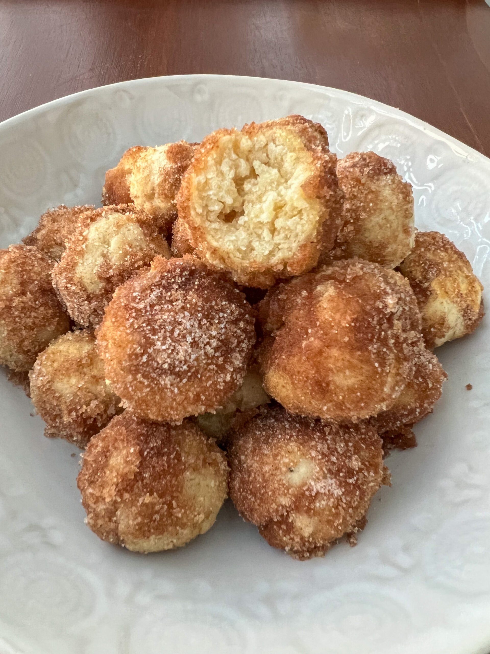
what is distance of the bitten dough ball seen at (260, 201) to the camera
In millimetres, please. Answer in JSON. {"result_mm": 156}
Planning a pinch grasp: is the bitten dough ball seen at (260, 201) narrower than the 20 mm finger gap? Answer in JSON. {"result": false}
